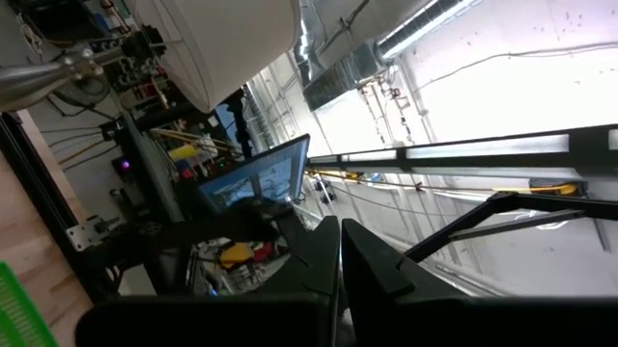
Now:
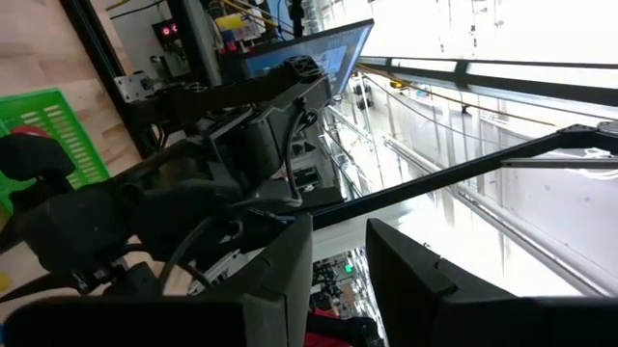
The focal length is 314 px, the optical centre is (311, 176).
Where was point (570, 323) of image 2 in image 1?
on the gripper
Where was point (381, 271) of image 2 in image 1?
on the gripper
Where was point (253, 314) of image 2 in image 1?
on the gripper
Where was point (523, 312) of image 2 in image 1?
on the gripper
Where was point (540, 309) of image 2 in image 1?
on the gripper
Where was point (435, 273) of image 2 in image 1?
on the gripper
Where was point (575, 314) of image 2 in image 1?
on the gripper
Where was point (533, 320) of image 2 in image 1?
on the gripper
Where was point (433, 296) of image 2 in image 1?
on the gripper
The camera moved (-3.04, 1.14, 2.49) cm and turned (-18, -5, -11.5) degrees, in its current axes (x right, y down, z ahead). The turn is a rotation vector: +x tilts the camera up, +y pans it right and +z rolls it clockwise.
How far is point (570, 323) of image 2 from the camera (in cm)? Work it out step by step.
In image 1: it moves with the camera, so can't triangulate
Depth ≈ 3.5 cm
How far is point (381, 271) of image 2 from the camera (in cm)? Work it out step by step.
In image 1: it moves with the camera, so can't triangulate
Depth ≈ 8.7 cm
